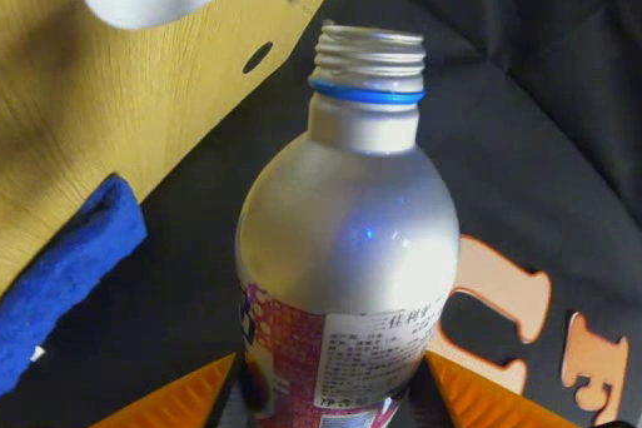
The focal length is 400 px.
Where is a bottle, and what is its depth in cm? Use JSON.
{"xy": [347, 247], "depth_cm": 7.8}
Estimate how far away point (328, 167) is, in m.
0.084
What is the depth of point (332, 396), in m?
0.092
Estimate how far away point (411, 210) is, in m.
0.082
